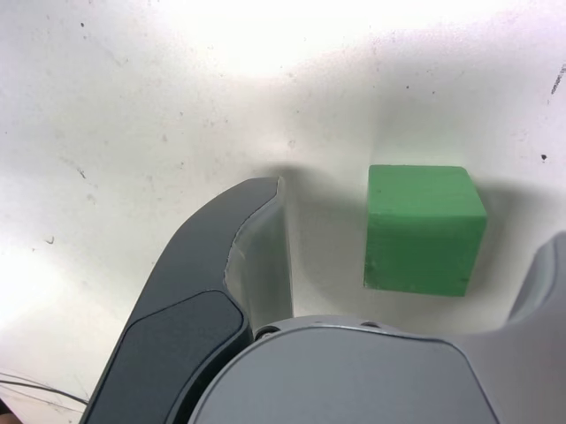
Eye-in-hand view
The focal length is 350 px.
what is distance of the green cube near column 424, row 230 to the camera
[centimetres] Answer in JSON.
Answer:
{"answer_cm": 12.5}
Is the spot at pixel column 135, row 87 set back farther from the camera than the spot at pixel column 95, row 342? Answer in JSON.
Answer:
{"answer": false}
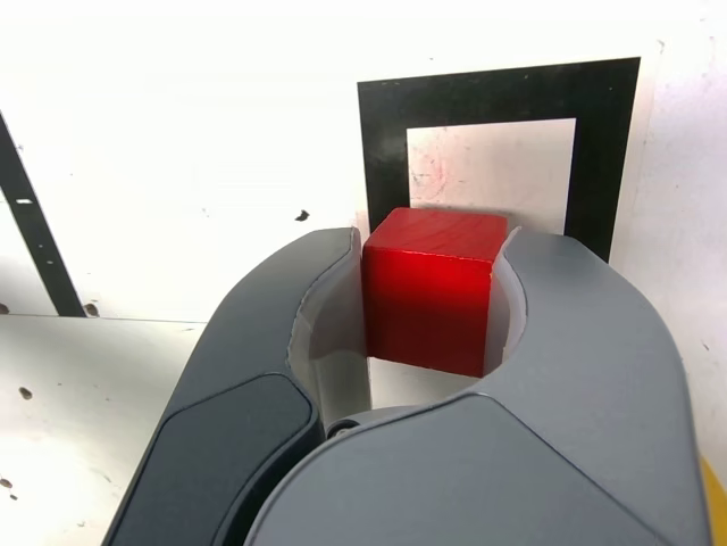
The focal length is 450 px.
what is distance of the spot at pixel column 725, row 201 to the camera
[centimetres] Answer in JSON.
Answer:
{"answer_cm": 16.1}
Is the spot at pixel column 351, row 170 set back farther from the camera than the spot at pixel column 65, row 425? Answer in JSON.
Answer:
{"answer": false}
